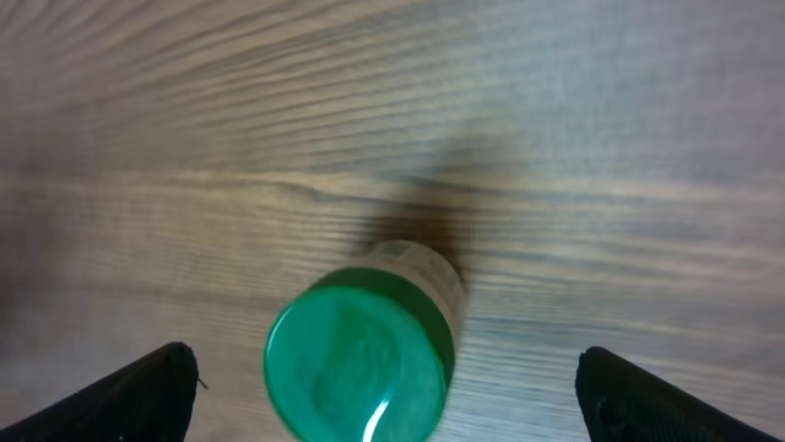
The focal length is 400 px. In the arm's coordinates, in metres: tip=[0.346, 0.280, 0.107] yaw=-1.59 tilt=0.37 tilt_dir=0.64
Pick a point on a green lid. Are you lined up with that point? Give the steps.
Green lid: at (358, 370)
Going straight down, the gripper lands at: (415, 309)
Error right in the picture ≈ -0.017 m
Error up in the picture ≈ -0.018 m
Picture right, in the arm's axes = (cos(yaw), sin(yaw)) = (cos(-1.59), sin(-1.59)) = (-0.019, -1.000)
Picture up, in the arm's axes = (-sin(yaw), cos(yaw)) = (1.000, -0.019)
Move = error right * picture right + error up * picture up = -0.017 * (-0.019, -1.000) + (-0.018) * (1.000, -0.019) = (-0.018, 0.017) m
Goal = tip + move = (0.346, 0.280) + (-0.018, 0.017) = (0.328, 0.297) m
Length of the move = sqrt((-0.018)^2 + 0.017^2) = 0.025 m
Lined up (within 0.02 m)? 0.025 >= 0.02, so no
